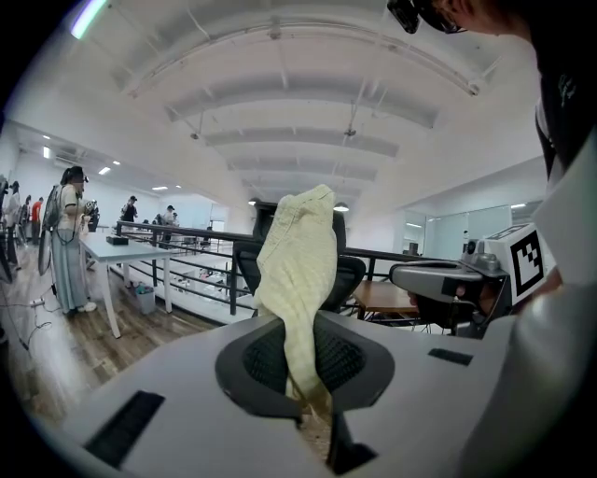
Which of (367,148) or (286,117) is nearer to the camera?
(286,117)

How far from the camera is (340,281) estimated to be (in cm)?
48.7

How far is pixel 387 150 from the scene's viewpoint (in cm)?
295.7

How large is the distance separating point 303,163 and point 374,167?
7.316 ft

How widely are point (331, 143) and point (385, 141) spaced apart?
4.484 ft

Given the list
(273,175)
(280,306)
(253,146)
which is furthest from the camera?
(273,175)

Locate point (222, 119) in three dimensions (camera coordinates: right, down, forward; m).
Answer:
(-1.808, -2.904, 2.486)

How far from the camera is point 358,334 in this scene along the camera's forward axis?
2.44 inches

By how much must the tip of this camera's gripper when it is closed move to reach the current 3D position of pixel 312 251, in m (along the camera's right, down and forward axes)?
(0.004, -0.045, 0.007)

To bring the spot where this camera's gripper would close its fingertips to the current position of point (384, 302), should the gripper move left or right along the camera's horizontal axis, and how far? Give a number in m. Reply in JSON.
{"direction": "right", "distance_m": 0.507}

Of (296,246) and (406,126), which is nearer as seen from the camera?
(296,246)

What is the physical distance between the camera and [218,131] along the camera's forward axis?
2.888 m

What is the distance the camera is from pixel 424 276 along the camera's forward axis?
0.370ft

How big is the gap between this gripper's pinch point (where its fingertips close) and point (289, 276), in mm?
30

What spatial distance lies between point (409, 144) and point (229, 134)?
15.101 feet

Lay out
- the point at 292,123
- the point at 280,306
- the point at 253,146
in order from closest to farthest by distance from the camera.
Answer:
the point at 280,306, the point at 292,123, the point at 253,146

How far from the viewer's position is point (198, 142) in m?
3.148

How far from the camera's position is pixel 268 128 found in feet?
9.658

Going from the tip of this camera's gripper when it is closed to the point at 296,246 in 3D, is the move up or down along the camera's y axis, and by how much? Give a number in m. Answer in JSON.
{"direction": "up", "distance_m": 0.049}

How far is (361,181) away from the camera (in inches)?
173.54

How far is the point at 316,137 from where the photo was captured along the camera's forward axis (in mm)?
3129

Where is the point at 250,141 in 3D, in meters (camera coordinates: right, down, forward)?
(-1.376, -2.853, 3.431)

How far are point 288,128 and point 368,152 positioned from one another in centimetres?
218.1

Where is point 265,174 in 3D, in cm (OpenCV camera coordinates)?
(-125.1, -252.4, 494.6)

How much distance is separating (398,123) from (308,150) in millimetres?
2410

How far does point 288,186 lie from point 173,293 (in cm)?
511.4

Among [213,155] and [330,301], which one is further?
[213,155]
